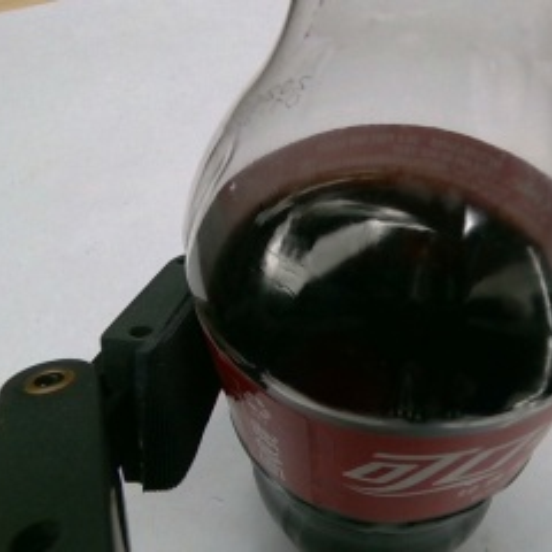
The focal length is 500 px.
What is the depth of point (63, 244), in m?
0.206
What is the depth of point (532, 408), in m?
0.067
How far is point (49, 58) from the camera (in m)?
0.296
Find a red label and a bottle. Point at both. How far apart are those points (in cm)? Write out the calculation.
Red label: at (392, 477), depth ≈ 7.3 cm
Bottle: at (412, 226), depth ≈ 6.7 cm
Gap across the image ≈ 3.6 cm
Depth gap = 7.3 - 6.7 = 0.6 cm
Straight-line distance = √(gap across the image² + depth gap²) = √(3.6² + 0.6²) = 3.6 cm
